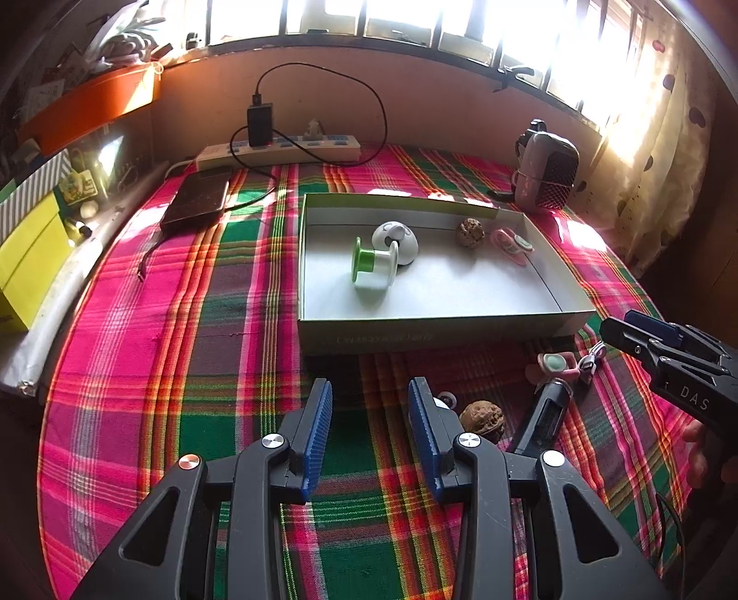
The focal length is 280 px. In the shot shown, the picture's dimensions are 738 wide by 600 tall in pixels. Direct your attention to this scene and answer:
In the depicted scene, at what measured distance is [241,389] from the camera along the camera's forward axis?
0.152 m

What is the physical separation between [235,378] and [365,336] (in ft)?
0.274

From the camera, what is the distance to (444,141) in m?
0.493

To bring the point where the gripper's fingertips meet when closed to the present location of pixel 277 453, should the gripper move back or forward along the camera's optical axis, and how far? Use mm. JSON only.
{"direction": "back", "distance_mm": 60}

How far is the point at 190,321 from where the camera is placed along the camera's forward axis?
176 millimetres

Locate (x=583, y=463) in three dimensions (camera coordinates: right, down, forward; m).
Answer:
(0.151, 0.106, 0.137)

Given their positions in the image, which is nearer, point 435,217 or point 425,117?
point 435,217

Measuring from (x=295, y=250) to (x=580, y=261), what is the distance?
0.362 meters

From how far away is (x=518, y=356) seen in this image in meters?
0.191

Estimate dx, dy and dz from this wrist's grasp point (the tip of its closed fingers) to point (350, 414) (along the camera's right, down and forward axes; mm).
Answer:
(-10, 22, 22)

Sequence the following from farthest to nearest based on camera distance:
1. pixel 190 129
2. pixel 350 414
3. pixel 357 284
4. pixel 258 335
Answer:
pixel 190 129
pixel 357 284
pixel 258 335
pixel 350 414

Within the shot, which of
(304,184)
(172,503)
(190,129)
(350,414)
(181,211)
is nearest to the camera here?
(172,503)

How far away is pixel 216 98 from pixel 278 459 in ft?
1.846

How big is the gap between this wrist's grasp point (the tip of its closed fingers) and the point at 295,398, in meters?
0.049

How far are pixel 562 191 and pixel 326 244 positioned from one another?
1.230 feet

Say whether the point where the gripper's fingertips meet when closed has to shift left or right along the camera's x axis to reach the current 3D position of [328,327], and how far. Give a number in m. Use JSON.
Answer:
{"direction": "left", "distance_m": 0.022}

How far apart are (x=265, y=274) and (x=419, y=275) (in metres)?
0.126

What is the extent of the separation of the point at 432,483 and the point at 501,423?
0.085 m

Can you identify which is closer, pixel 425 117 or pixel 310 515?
pixel 310 515

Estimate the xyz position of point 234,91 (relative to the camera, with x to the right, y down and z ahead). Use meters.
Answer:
(-0.238, -0.392, 0.345)

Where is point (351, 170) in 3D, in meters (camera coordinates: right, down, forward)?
(-0.025, -0.204, 0.367)

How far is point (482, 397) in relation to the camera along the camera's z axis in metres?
0.168

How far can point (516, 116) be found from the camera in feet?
1.457

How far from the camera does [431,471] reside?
71mm

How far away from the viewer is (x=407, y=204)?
0.836ft

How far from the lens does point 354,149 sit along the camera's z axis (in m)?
0.375

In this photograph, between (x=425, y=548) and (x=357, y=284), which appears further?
(x=357, y=284)
